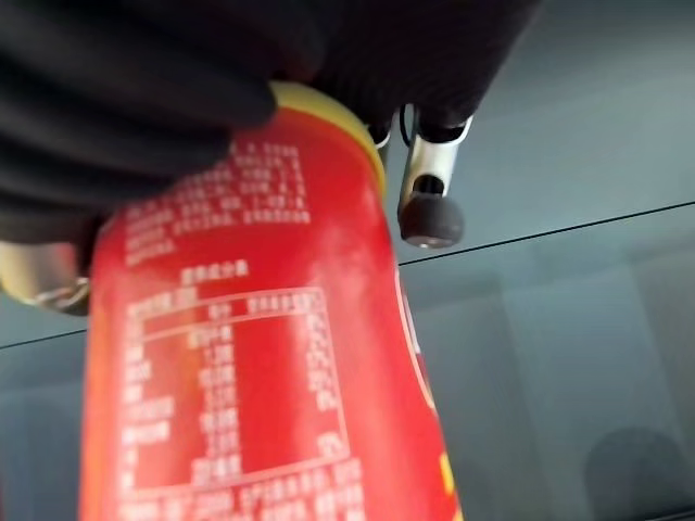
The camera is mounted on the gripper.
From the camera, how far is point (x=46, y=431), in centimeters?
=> approx. 30.3 centimetres
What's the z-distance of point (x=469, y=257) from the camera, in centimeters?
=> approx. 28.6 centimetres
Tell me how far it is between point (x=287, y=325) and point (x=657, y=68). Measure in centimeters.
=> approx. 42.9 centimetres
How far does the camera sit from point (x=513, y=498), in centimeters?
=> approx. 25.1 centimetres
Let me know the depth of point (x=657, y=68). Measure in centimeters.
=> approx. 29.8 centimetres
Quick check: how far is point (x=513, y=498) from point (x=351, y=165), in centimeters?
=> approx. 28.7 centimetres
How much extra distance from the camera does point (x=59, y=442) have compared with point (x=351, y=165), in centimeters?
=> approx. 22.3 centimetres
